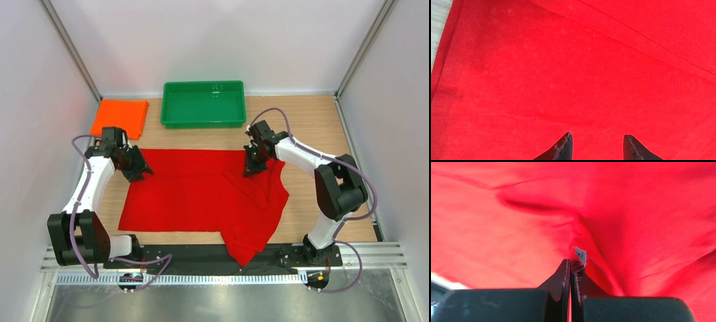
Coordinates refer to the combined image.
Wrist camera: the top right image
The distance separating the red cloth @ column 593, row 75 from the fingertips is 4.4 inches.
